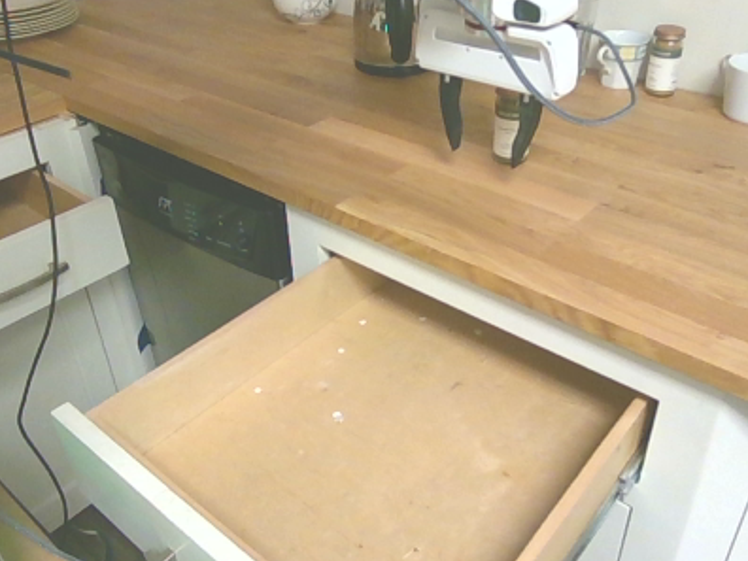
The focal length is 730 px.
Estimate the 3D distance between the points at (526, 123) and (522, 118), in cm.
0.8
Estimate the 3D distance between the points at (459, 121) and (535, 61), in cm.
14.5
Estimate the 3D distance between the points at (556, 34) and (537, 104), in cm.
9.5
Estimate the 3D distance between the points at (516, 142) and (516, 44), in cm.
11.4
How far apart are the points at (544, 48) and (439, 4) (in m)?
0.149
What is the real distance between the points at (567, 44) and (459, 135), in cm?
19.2
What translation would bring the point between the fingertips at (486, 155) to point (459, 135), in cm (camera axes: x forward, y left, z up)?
1.3, 3.1, 2.7
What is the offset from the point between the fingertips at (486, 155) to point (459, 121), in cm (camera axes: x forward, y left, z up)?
0.3, 3.2, 4.2
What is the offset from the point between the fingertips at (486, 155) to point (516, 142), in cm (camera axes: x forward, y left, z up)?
-5.0, -2.8, 0.9
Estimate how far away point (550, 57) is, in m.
0.759
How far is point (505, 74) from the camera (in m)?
0.808
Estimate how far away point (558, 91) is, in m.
0.774
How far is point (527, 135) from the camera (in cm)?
84.2
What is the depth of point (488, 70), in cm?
82.1
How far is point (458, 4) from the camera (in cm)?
78.8
